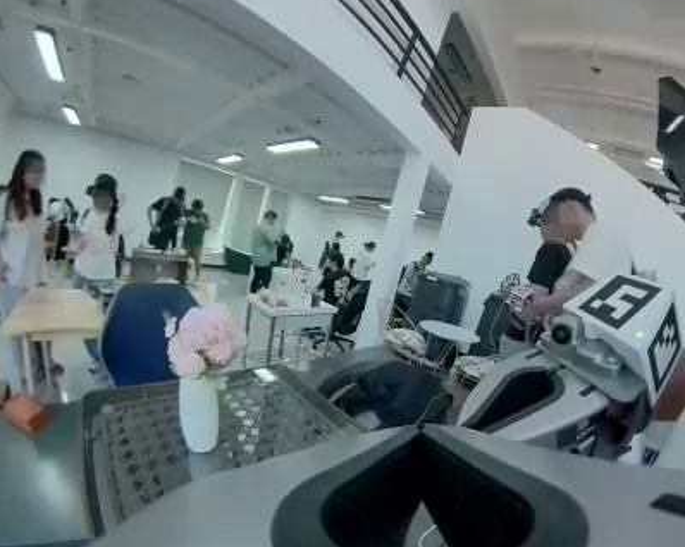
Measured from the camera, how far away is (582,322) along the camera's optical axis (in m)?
0.148

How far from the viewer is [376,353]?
9.772 feet

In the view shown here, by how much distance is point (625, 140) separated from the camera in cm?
346.4

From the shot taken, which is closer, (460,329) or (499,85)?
(460,329)

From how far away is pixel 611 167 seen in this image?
2.025 metres

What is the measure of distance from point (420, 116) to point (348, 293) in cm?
225.6

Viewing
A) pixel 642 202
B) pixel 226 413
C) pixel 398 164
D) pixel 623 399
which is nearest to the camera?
pixel 623 399

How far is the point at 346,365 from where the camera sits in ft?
8.382

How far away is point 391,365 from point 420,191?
2.410 meters

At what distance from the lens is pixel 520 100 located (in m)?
4.460

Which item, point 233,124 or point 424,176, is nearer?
point 424,176

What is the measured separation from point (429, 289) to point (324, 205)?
4188mm

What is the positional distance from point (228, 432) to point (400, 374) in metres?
0.697

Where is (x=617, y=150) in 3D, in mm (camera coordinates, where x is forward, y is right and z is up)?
(3789, 6252, 3294)

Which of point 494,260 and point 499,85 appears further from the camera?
point 499,85

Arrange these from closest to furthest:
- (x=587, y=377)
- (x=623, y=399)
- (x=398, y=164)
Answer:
(x=623, y=399) < (x=587, y=377) < (x=398, y=164)

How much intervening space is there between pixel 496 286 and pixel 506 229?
755 mm

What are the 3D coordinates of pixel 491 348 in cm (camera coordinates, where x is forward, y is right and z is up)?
(226.4, 148.4, -75.8)

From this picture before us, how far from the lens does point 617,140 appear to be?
3612mm

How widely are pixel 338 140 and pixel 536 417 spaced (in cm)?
429.4

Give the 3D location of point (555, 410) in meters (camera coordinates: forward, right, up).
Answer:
(0.120, 0.137, -0.092)

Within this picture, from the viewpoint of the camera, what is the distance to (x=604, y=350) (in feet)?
0.405

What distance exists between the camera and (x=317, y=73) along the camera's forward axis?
1.828m
